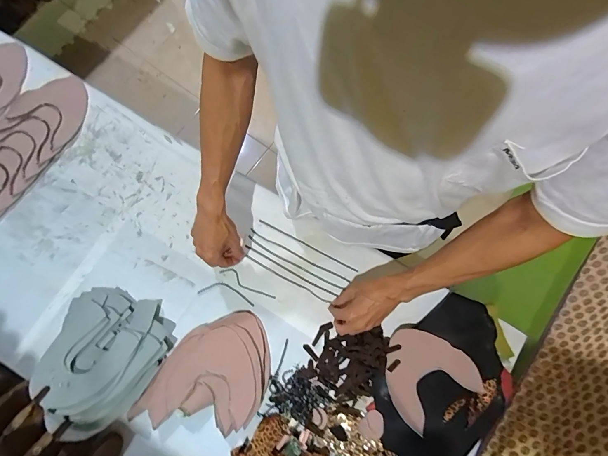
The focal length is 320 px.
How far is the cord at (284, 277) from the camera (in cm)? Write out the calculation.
Endpoints: (247, 257), (329, 301)
Physical size: about 19.6 cm
Size in the image = sqrt((329 - 247)^2 + (301 - 257)^2) = 93 px
Depth = focal length * physical size / size in the image = 320 * 19.6 / 93 = 67.4 cm
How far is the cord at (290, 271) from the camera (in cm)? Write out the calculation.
Endpoints: (246, 246), (337, 294)
Physical size: about 21.6 cm
Size in the image = sqrt((337 - 246)^2 + (294 - 246)^2) = 103 px
Depth = focal length * physical size / size in the image = 320 * 21.6 / 103 = 67.1 cm
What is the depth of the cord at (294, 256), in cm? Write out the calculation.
Endpoints: (249, 232), (346, 284)
Physical size: about 23.5 cm
Size in the image = sqrt((346 - 249)^2 + (284 - 232)^2) = 110 px
Depth = focal length * physical size / size in the image = 320 * 23.5 / 110 = 68.4 cm
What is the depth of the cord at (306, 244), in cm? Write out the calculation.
Endpoints: (259, 220), (357, 271)
Physical size: about 23.5 cm
Size in the image = sqrt((357 - 259)^2 + (271 - 220)^2) = 110 px
Depth = focal length * physical size / size in the image = 320 * 23.5 / 110 = 68.4 cm
